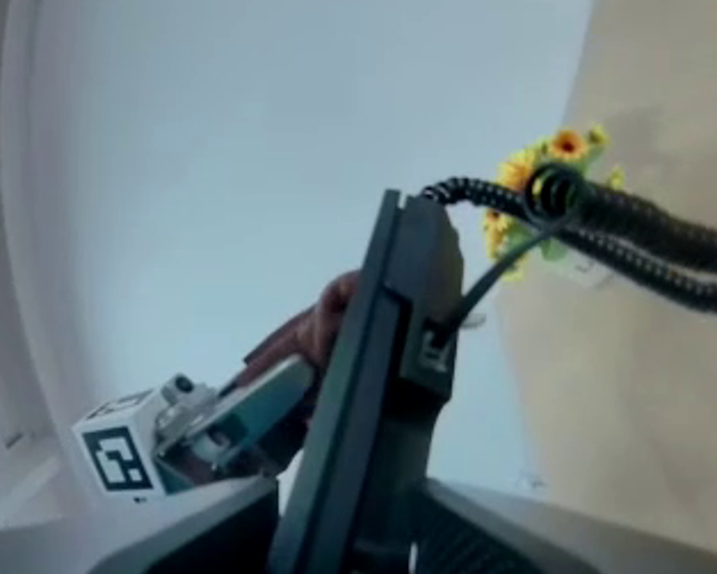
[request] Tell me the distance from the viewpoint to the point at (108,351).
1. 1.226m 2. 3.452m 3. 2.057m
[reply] 1.
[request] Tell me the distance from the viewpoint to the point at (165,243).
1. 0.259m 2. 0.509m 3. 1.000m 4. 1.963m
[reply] 3.
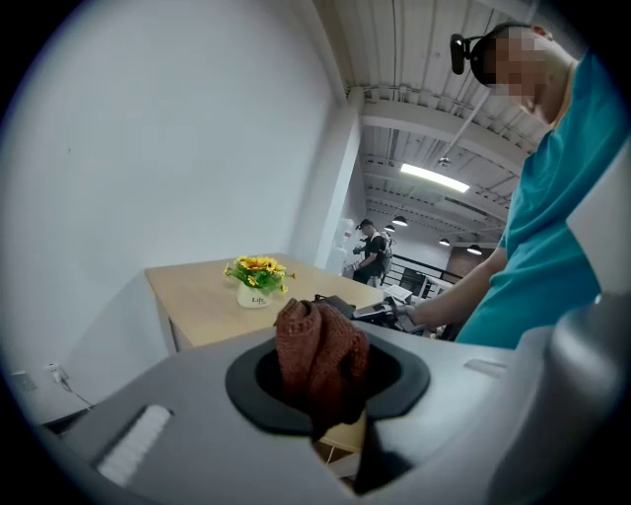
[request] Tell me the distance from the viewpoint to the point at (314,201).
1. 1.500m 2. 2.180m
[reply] 1.
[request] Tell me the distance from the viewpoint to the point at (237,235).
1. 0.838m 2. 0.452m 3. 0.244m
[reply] 1.
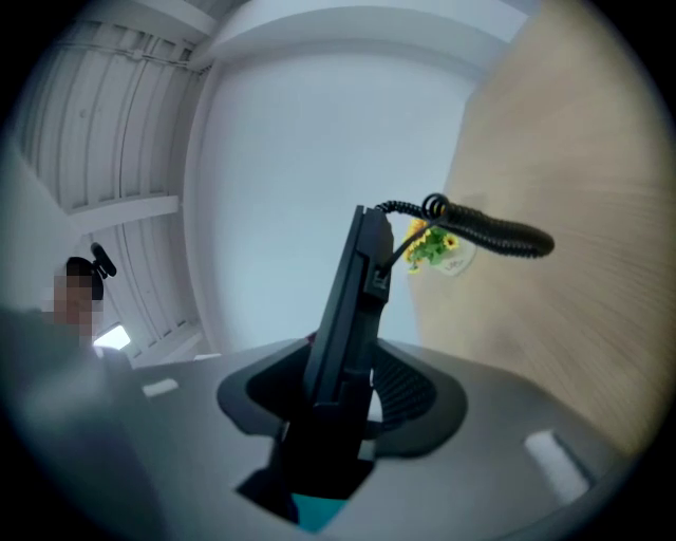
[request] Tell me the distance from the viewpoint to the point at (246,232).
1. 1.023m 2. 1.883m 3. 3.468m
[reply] 1.
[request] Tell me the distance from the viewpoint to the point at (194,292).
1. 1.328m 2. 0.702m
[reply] 1.
